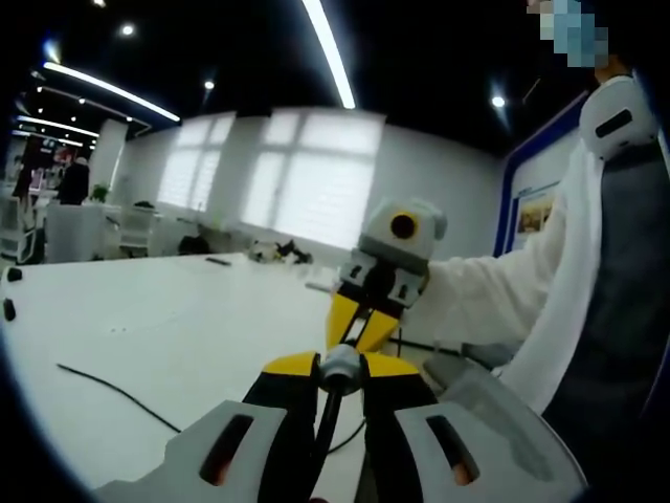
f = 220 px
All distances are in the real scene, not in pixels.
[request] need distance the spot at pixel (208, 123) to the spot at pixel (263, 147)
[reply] 1.40 m
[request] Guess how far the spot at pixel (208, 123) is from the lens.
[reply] 2.79 m
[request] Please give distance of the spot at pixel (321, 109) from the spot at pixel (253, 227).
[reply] 1.80 m
